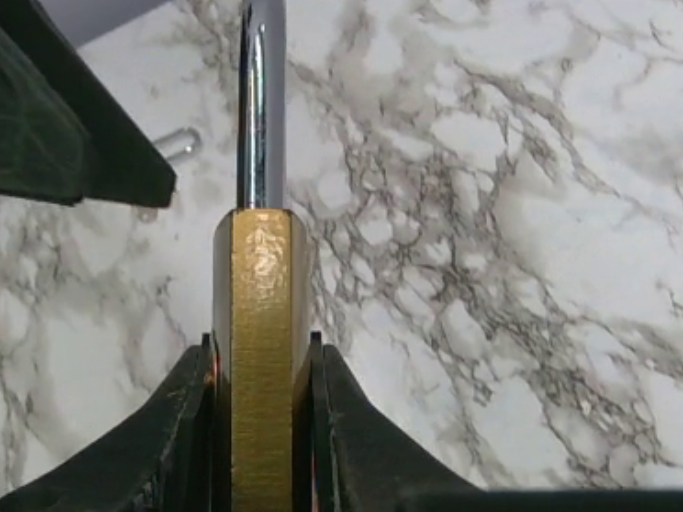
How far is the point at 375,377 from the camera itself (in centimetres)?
44.5

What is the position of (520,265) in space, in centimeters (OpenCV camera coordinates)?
(11.4, 0.6, 47.0)

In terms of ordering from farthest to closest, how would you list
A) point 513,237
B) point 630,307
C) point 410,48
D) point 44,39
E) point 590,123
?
point 410,48, point 590,123, point 513,237, point 630,307, point 44,39

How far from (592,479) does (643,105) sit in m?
0.265

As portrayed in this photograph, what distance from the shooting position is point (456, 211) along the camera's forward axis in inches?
19.40

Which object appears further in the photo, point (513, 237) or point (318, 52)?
point (318, 52)

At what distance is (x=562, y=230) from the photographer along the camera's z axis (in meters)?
0.478

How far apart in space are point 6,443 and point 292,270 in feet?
1.374

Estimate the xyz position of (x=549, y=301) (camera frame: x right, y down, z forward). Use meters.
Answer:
(0.129, 0.029, 0.457)

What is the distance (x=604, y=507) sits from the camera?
3.4 centimetres

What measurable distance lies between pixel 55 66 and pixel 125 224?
316 millimetres

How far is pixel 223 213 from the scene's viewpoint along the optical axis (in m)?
0.511

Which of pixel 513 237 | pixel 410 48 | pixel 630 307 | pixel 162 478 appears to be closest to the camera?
pixel 162 478

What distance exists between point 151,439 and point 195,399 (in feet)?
0.062

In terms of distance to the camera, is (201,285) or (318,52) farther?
(318,52)

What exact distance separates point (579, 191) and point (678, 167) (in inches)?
2.65

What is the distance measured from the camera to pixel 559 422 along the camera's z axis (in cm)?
42.1

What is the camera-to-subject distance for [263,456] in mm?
99

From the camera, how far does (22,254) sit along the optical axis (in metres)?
0.512

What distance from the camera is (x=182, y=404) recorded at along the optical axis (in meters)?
0.109

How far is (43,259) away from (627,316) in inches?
15.54

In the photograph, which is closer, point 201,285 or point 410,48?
point 201,285

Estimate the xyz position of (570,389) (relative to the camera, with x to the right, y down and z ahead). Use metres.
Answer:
(0.133, 0.079, 0.430)
